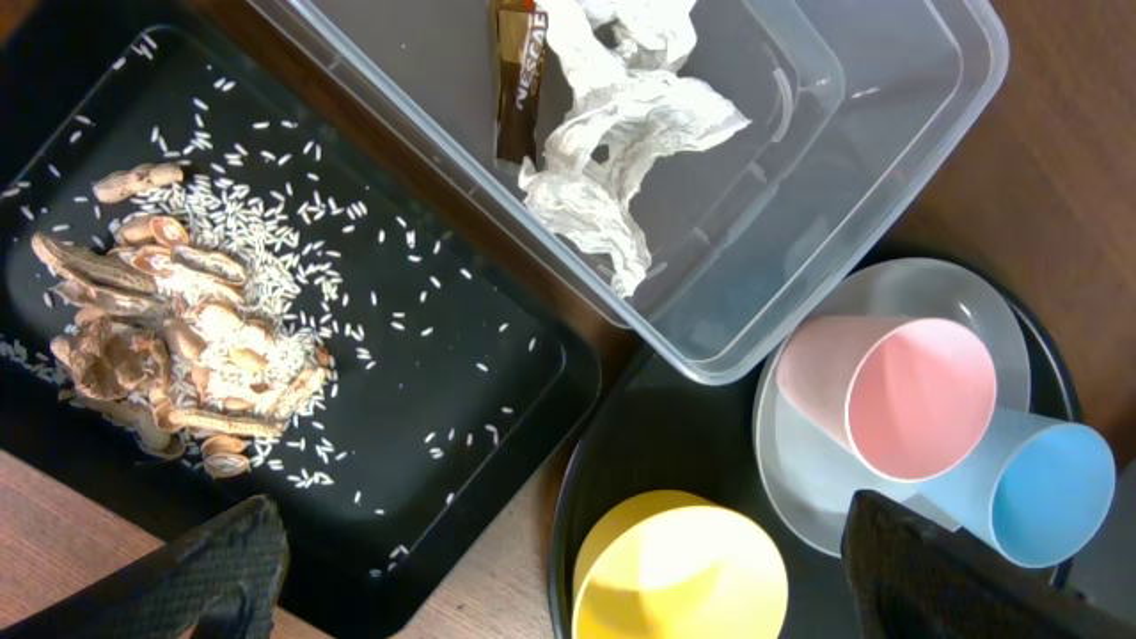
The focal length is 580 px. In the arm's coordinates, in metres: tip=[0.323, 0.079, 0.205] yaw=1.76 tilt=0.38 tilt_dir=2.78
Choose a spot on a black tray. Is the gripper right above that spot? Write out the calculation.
Black tray: pixel (423, 393)
Spot straight below the gripper: (485, 331)
Gap right in the image ≈ -0.034 m
Gap up in the image ≈ -0.032 m
Image right, in the arm's axes = (cos(yaw), sin(yaw)) = (cos(1.76), sin(1.76)) = (-0.188, 0.982)
Image up, in the arm's axes = (-sin(yaw), cos(yaw)) = (-0.982, -0.188)
Move = gap right · image right + gap up · image up = -0.034 · (-0.188, 0.982) + (-0.032) · (-0.982, -0.188) = (0.038, -0.027) m
Goal = tip + move = (0.323, 0.079) + (0.038, -0.027) = (0.361, 0.052) m
Length of the move = √(0.038² + (-0.027)²) = 0.047 m
Lined up (within 0.02 m)? 0.047 ≥ 0.02, so no
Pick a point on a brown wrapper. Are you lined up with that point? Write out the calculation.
Brown wrapper: pixel (522, 103)
Spot straight below the gripper: (485, 331)
Gap right in the image ≈ 0.013 m
Gap up in the image ≈ 0.106 m
Image right, in the arm's axes = (cos(yaw), sin(yaw)) = (cos(1.76), sin(1.76)) = (-0.188, 0.982)
Image up, in the arm's axes = (-sin(yaw), cos(yaw)) = (-0.982, -0.188)
Move = gap right · image right + gap up · image up = 0.013 · (-0.188, 0.982) + 0.106 · (-0.982, -0.188) = (-0.107, -0.007) m
Goal = tip + move = (0.323, 0.079) + (-0.107, -0.007) = (0.216, 0.072) m
Length of the move = √((-0.107)² + (-0.007)²) = 0.107 m
Lined up (within 0.02 m)? 0.107 ≥ 0.02, so no
